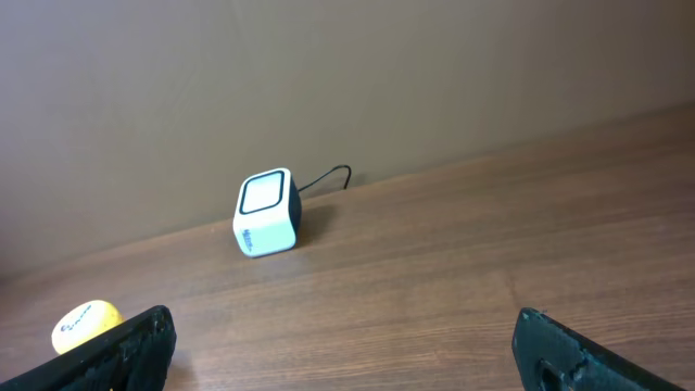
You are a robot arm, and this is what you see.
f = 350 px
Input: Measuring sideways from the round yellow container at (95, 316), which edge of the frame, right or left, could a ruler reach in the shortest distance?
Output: Left.
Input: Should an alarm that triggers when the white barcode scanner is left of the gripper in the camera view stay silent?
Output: No.
